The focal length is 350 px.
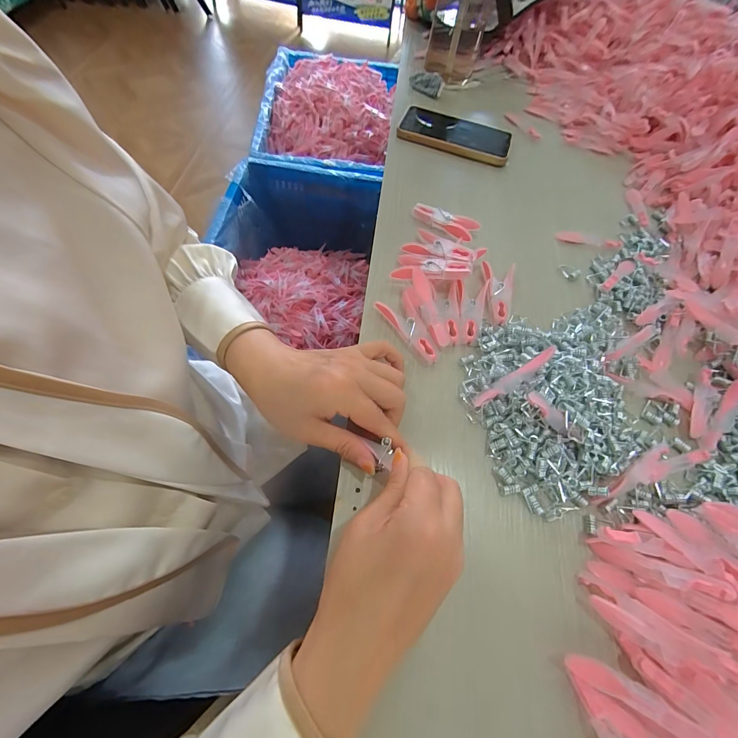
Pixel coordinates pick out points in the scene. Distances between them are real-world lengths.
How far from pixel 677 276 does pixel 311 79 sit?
4.017 ft

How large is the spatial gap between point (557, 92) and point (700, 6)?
10.70 inches

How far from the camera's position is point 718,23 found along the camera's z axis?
1.874 feet

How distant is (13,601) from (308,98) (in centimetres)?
132.3

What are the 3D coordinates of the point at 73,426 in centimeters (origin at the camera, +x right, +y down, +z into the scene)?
(-14.9, 2.9, 17.5)

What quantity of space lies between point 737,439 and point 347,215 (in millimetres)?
990

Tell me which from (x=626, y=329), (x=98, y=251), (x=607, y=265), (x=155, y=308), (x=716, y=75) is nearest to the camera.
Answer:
(x=98, y=251)

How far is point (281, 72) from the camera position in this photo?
115.3cm

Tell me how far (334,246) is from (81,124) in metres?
0.976

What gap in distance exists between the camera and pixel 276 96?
1106 millimetres

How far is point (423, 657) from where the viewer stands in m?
0.228

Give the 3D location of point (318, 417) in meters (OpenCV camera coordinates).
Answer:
(-0.036, 0.035, 0.252)

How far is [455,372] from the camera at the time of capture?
321mm

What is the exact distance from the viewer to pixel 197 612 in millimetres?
308

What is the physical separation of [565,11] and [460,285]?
0.655 metres

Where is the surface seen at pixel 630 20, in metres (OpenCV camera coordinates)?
(0.447, -0.596, 0.595)

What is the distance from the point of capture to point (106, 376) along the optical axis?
0.660 ft

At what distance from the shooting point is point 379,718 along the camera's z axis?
0.716 feet

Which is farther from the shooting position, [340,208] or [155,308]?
[340,208]

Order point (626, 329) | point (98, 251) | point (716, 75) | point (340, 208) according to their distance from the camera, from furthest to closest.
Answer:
point (340, 208), point (716, 75), point (626, 329), point (98, 251)

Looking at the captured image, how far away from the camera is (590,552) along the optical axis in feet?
0.852

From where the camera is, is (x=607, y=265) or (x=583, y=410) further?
(x=607, y=265)

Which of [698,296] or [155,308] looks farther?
[698,296]
